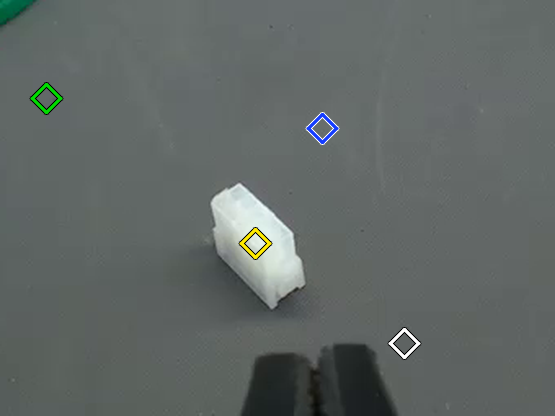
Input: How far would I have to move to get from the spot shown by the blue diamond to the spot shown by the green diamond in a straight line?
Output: 89 millimeters.
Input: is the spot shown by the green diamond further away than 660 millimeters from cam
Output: No.
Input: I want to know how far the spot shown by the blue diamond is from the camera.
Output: 293 millimeters.
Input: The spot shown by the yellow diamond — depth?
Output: 252 millimeters.
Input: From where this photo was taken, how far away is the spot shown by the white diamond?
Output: 250 millimeters.
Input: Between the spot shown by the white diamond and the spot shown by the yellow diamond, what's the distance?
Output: 45 millimeters.
